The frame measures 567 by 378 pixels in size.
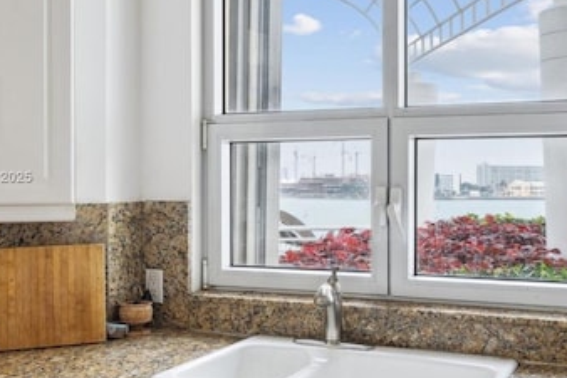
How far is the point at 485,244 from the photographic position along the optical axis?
2.00 meters

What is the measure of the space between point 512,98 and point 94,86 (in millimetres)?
1340

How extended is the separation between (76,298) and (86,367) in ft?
1.04

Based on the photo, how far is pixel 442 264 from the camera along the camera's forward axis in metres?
2.06

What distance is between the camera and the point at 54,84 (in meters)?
1.99

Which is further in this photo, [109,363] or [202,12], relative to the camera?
[202,12]

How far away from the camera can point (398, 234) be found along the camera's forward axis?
208 cm

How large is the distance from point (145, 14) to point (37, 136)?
0.66 metres

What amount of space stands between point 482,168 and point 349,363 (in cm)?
72

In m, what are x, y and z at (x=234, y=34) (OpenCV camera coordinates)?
(-0.17, -0.56, 2.41)

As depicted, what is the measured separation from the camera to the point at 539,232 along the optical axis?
192 centimetres

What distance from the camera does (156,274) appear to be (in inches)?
93.0

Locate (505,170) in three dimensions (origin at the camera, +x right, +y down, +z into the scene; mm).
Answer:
(683, -56, 1979)

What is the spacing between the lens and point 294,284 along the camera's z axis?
7.34 ft

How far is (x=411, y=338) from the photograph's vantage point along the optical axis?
6.38 feet

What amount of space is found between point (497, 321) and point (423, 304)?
0.25 metres

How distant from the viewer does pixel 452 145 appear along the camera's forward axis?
2062 mm

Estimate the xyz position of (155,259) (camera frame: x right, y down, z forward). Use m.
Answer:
(-0.44, 0.24, 2.37)

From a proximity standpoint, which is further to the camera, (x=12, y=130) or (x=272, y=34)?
(x=272, y=34)

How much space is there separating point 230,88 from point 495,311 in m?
1.20
